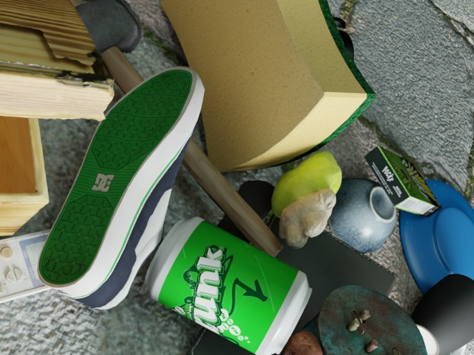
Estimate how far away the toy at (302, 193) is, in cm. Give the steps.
Edges: (303, 160), (303, 246)
Real size ≈ 9.1 cm
Size in the image = 246 − 160 = 86 px
Focal length ≈ 640 px
Distance from the camera = focal length × real size ÷ size in the image = 640 × 9.1 ÷ 86 = 67.7 cm
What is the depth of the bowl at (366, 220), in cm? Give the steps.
Edges: (362, 178), (362, 253)
Real size ≈ 9.7 cm
Size in the image = 253 − 178 = 75 px
Distance from the camera = focal length × real size ÷ size in the image = 640 × 9.7 ÷ 75 = 82.8 cm
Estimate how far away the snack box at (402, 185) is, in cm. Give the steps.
Edges: (378, 145), (425, 216)
Real size ≈ 11.5 cm
Size in the image = √((425 − 378)² + (216 − 145)²) = 85 px
Distance from the camera = focal length × real size ÷ size in the image = 640 × 11.5 ÷ 85 = 86.6 cm
